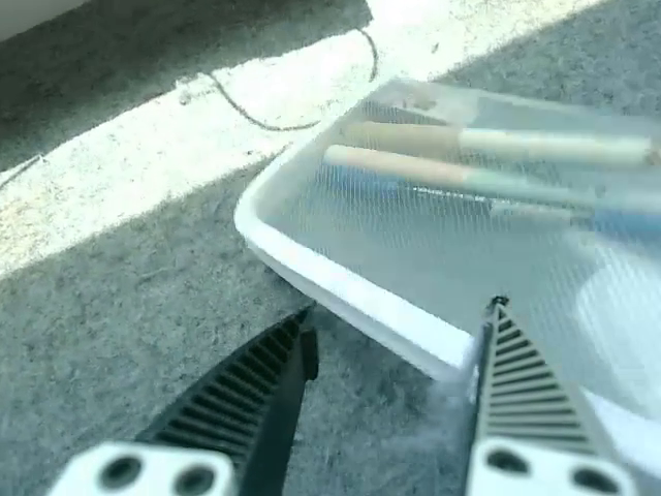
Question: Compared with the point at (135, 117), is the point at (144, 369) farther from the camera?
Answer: no

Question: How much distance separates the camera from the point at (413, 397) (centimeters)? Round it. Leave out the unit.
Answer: 21

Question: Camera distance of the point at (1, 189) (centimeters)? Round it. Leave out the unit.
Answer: 29

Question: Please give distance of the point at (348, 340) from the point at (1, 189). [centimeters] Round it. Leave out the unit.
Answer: 23

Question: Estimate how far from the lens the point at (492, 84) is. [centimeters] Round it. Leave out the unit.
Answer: 27

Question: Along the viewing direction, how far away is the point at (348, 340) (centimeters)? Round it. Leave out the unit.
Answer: 22

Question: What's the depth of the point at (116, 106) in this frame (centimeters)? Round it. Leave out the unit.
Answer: 30

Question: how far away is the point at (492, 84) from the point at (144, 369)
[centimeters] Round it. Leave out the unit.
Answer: 24

